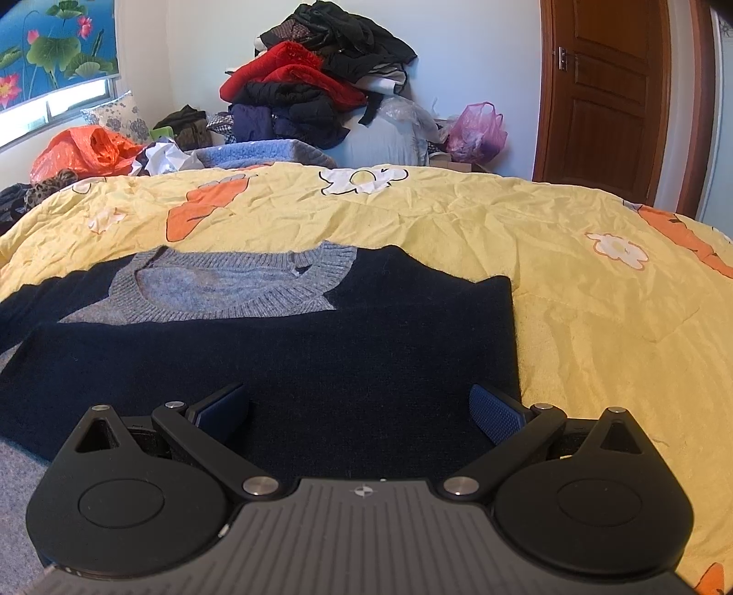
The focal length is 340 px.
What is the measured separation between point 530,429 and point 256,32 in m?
2.514

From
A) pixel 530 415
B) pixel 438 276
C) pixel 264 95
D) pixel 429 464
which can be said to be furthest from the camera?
pixel 264 95

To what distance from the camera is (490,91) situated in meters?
1.564

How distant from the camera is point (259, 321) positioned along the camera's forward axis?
183 mm

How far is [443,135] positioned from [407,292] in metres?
1.653

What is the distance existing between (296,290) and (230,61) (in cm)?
247.4

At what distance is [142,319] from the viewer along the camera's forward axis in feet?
0.651

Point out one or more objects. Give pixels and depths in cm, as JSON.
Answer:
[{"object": "navy sweater", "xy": [284, 366], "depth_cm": 15.3}, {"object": "door", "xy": [609, 92], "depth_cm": 126.3}, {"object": "pink bag", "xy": [476, 133], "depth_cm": 147.6}, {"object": "yellow quilt", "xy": [549, 256], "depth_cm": 23.1}]

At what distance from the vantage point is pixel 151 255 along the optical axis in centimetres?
26.6

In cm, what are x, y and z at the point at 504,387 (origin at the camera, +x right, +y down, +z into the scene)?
(6.3, 3.6, 13.9)

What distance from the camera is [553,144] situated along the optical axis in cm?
157.5

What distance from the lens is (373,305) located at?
193 millimetres

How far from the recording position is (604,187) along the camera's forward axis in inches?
63.36

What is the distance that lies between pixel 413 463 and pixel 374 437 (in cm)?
1.9

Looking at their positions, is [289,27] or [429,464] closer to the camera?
[429,464]

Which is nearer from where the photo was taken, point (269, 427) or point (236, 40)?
point (269, 427)

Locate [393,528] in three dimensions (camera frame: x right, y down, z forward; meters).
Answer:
(0.005, 0.035, 0.046)

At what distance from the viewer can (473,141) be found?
1495 mm
